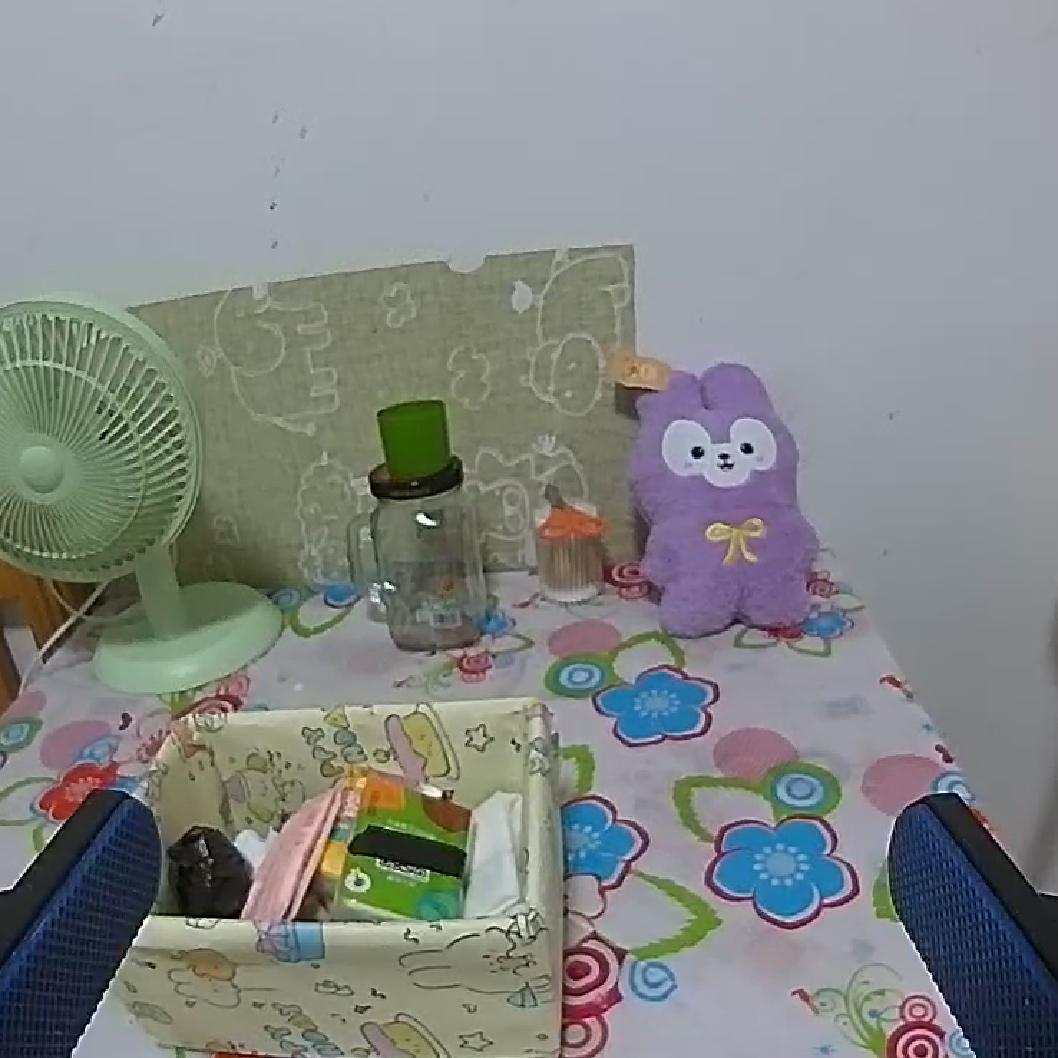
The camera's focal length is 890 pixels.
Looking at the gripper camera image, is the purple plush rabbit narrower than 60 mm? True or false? false
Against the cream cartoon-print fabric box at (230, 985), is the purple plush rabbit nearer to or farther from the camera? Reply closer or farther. farther
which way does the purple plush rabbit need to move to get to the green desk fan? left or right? left
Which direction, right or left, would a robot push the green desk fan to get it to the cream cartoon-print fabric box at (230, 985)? right
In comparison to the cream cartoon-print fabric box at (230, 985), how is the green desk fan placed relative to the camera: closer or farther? farther
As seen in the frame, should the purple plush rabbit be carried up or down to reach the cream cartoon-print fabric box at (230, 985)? down
